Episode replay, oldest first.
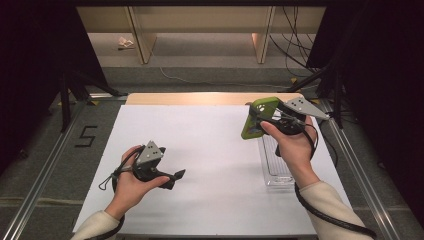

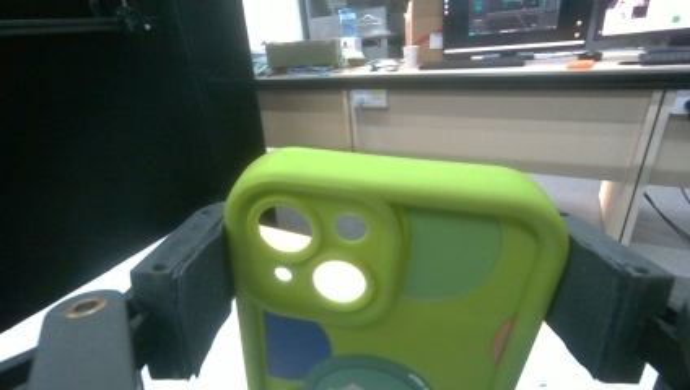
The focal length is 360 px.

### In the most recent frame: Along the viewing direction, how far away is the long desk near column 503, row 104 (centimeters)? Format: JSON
{"estimate_cm": 142.0}

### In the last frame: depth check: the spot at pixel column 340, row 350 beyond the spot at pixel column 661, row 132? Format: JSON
{"estimate": false}

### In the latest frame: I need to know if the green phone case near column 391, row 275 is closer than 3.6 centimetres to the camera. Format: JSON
{"estimate": false}

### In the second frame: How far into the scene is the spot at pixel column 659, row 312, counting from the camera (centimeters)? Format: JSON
{"estimate_cm": 6.7}

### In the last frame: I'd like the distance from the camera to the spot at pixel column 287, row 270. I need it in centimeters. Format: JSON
{"estimate_cm": 8.6}

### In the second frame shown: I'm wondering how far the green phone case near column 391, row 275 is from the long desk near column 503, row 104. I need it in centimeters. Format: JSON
{"estimate_cm": 152.8}

